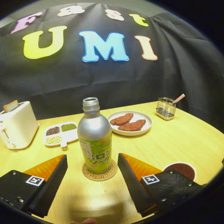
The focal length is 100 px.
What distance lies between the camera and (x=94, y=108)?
14.2cm

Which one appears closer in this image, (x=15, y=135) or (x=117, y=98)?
(x=15, y=135)

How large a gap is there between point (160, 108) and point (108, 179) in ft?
1.575

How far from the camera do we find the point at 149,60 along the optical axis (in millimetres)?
697

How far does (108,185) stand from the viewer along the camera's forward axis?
17.0 cm

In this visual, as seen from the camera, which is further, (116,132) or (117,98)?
(117,98)

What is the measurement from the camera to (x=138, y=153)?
0.266 metres

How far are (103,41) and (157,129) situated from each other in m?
0.684

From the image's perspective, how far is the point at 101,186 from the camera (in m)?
0.165

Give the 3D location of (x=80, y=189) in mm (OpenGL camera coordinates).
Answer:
(-57, -195, -150)

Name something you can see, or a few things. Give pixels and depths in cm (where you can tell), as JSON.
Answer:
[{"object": "round cork coaster", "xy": [101, 177], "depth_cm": 18.6}, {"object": "cream toaster", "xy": [15, 126], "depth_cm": 21.2}, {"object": "wire holder", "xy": [166, 108]}, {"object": "silver bottle", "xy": [95, 136], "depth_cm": 14.0}, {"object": "white cup", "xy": [181, 169]}]

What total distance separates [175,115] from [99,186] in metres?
0.525

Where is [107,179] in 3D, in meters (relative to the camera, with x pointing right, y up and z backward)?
(-0.002, -0.174, -0.184)

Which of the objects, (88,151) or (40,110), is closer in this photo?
(88,151)

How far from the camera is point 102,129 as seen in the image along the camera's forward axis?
14.5 cm

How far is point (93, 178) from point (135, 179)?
0.528 feet

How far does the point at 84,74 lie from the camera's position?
0.571 m

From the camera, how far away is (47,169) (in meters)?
0.076
